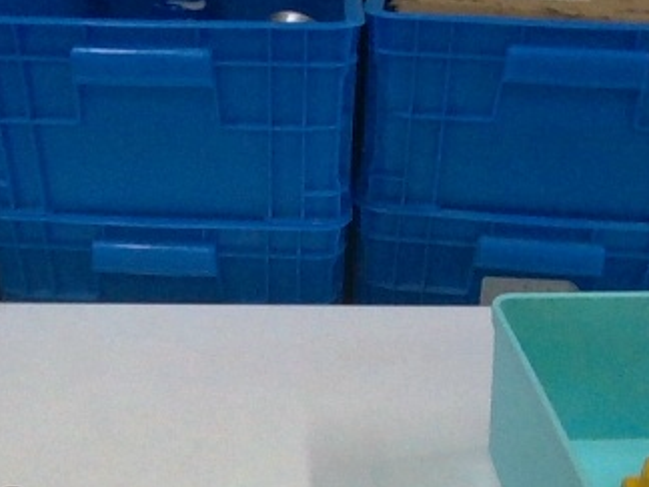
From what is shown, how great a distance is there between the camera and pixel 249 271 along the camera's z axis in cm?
68.3

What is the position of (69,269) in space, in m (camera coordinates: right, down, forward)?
(-0.217, 0.023, 0.684)

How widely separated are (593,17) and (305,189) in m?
0.281

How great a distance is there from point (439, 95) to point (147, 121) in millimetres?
228

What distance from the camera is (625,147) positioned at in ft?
2.171

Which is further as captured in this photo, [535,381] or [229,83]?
[229,83]

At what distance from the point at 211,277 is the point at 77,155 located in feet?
0.477

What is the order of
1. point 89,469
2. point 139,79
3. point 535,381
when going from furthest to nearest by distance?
1. point 139,79
2. point 89,469
3. point 535,381

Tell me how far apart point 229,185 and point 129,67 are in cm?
11.9

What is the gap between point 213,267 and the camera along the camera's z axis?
66.6cm

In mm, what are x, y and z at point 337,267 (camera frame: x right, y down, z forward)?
(11, 22, 697)

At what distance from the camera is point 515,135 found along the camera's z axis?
0.663 m

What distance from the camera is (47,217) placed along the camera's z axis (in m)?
0.662

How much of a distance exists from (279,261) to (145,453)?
0.238m

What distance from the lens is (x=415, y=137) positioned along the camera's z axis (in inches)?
26.40

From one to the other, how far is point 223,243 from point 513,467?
1.079 ft

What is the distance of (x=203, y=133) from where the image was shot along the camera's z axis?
2.074 ft

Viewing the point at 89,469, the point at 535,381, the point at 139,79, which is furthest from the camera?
the point at 139,79

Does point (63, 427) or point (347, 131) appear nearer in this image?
point (63, 427)

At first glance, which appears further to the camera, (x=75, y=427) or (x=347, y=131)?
(x=347, y=131)

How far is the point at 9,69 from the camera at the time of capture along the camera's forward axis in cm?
60.9

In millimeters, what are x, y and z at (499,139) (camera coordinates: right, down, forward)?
(140, -82, 666)

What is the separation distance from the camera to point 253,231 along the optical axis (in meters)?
0.665
